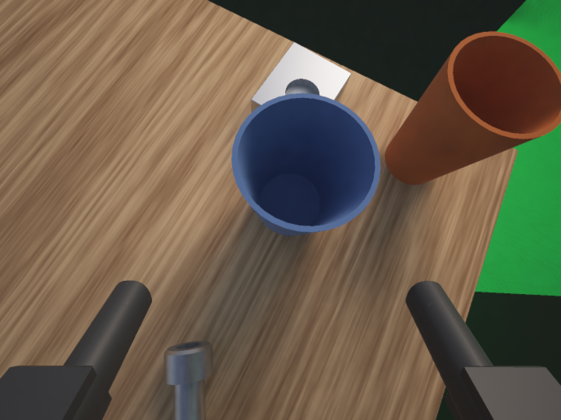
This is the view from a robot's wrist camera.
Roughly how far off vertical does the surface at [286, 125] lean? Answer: 8°
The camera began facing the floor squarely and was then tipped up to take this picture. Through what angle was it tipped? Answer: 15°
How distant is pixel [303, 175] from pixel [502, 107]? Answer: 14.4 cm
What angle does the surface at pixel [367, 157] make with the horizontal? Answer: 82°
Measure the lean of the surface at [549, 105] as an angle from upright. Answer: 6°
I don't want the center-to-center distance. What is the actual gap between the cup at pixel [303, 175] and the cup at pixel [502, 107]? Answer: 4.5 cm
